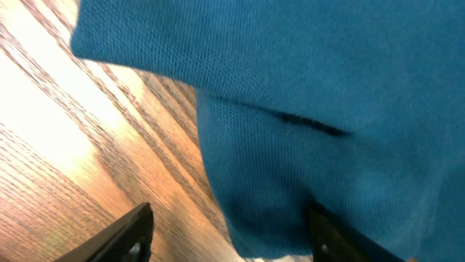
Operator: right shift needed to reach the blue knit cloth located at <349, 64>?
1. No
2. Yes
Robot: 2. Yes
